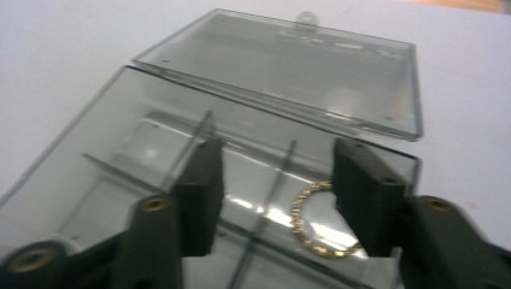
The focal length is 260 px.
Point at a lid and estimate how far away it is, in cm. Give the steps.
Pixel: (330, 77)
Endpoints: (183, 29), (418, 102)
Apparent size = √((418 - 183)² + (102 - 29)²) = 246 px
Physical size ≈ 21.5 cm
Depth = focal length × physical size / apparent size = 260 × 21.5 / 246 = 22.7 cm
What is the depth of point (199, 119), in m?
0.198
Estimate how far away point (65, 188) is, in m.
0.181
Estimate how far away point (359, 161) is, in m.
0.082
